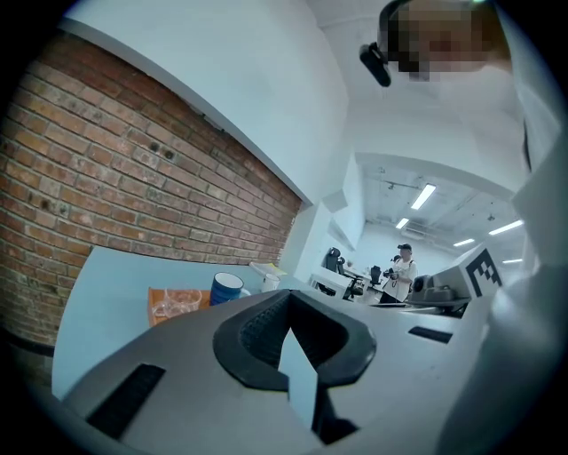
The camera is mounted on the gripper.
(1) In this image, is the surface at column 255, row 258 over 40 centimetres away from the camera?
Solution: Yes.
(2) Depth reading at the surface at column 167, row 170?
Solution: 41.6 centimetres.
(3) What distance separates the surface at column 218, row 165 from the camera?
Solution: 58.9 centimetres.
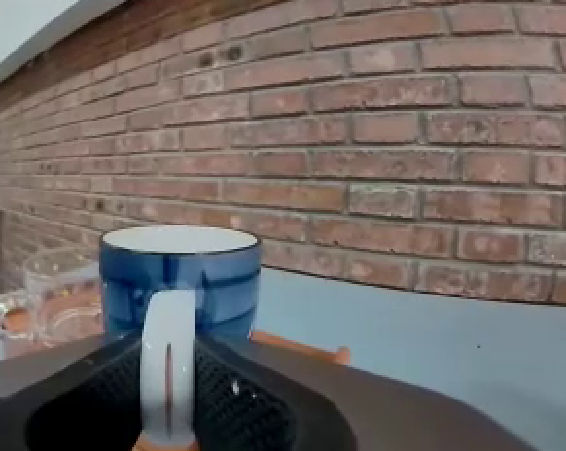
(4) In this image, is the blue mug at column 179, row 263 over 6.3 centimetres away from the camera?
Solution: Yes.
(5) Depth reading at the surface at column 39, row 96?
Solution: 80.2 centimetres.
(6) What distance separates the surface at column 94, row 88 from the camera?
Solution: 69.3 centimetres.
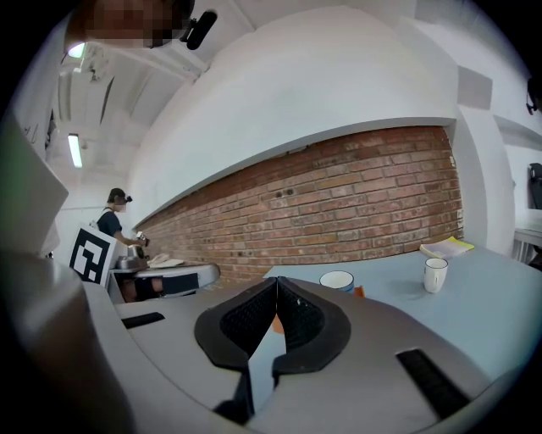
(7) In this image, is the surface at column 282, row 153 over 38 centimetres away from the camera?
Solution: Yes.
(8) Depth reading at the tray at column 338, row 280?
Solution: 25.4 centimetres.
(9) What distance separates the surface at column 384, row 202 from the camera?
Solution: 53.1 centimetres.
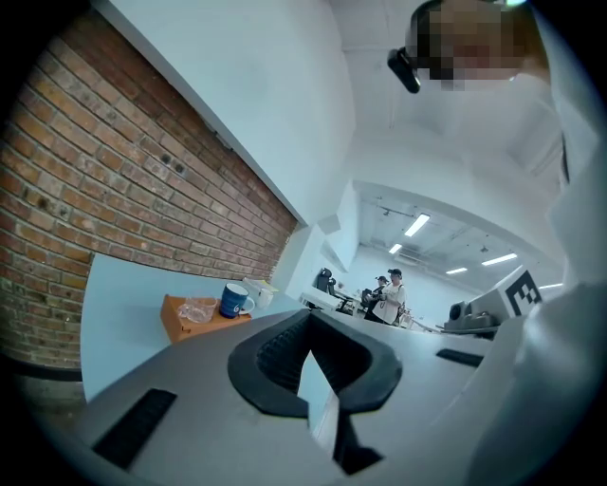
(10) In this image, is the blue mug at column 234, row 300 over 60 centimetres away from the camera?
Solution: No.
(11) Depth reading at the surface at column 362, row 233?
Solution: 484.8 centimetres.
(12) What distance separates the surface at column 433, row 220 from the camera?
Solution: 261.2 centimetres.
